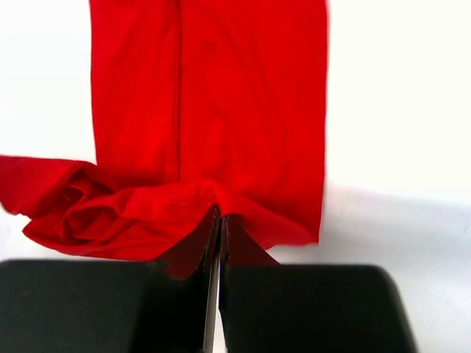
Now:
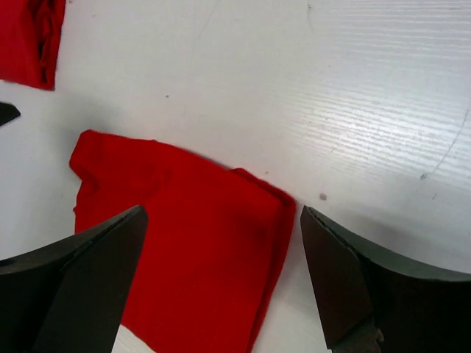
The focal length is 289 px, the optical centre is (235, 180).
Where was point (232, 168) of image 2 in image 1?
out of view
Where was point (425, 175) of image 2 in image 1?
out of view
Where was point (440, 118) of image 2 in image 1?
out of view
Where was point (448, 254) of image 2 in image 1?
out of view
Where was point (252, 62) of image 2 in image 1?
out of view
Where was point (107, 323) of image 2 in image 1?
on the gripper
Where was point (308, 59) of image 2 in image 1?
out of view
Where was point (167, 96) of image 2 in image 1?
out of view
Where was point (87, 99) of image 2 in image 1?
out of view
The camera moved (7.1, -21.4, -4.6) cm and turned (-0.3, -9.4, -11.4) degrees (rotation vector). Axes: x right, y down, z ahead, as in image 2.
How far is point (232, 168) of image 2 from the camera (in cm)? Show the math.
Same point in image 1: out of view, so can't triangulate
Estimated depth ~ 28.6 cm
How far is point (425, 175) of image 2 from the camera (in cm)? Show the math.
Same point in image 1: out of view, so can't triangulate
Estimated depth ~ 20.2 cm
